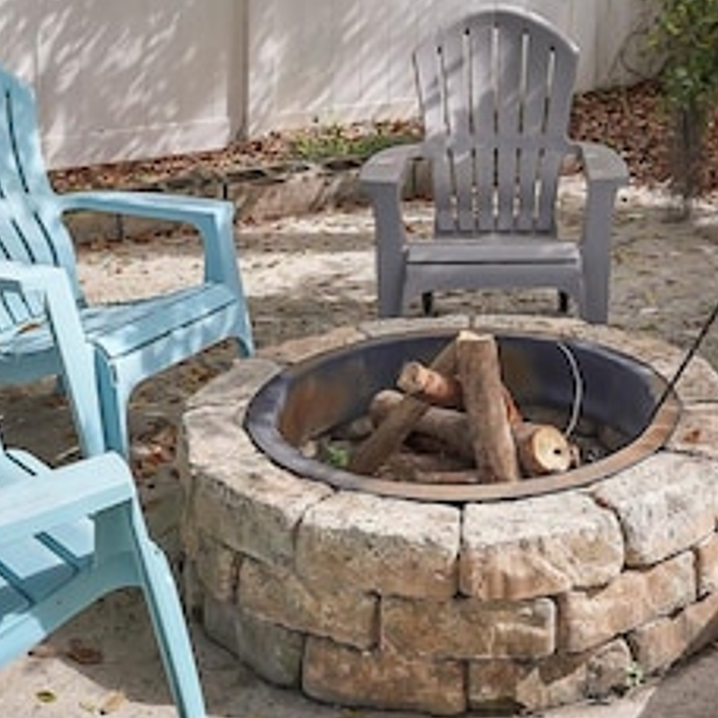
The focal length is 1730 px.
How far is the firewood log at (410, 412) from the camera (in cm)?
365.4
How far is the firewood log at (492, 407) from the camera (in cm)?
360.7
